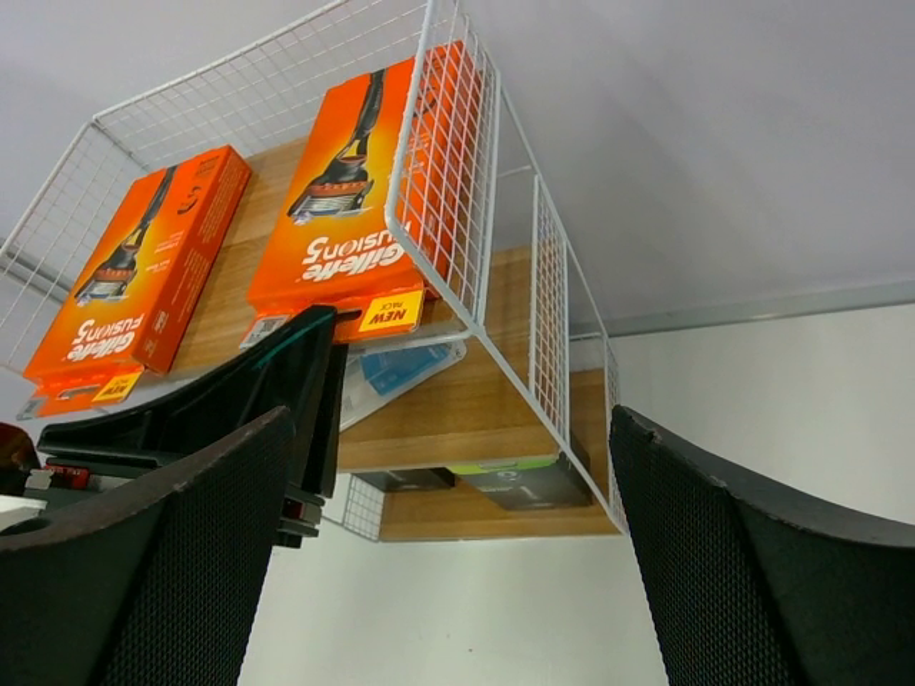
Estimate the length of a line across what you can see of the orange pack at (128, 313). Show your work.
Physical span ~ 19.7 cm
Opposite edges: (73, 409), (224, 148)
Span in the image = sqrt((224 - 73)**2 + (409 - 148)**2) = 302 px
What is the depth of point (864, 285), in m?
0.583
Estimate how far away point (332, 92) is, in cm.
36.1
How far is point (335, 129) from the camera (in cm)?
33.5
